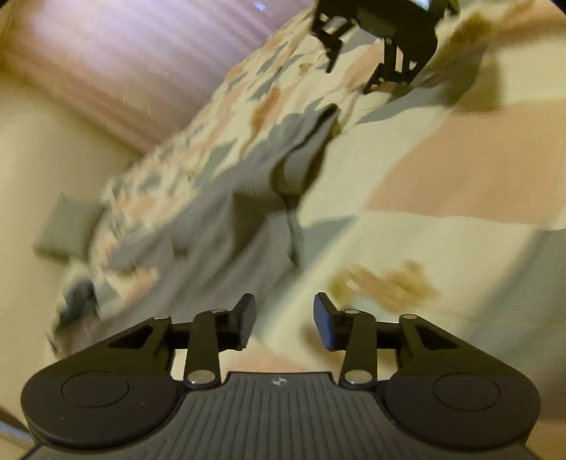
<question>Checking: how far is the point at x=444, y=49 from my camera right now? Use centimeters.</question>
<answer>approx. 19.2 cm</answer>
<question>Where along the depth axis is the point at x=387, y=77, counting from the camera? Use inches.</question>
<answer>approx. 9.3 in</answer>
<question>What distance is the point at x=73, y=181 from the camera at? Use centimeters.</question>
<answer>approx. 139.2 cm</answer>
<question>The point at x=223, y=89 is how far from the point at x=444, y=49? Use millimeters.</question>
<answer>approx. 985 mm</answer>
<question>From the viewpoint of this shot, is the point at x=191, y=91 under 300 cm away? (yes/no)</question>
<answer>yes</answer>
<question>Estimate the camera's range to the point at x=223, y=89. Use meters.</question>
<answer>approx. 0.973 m</answer>
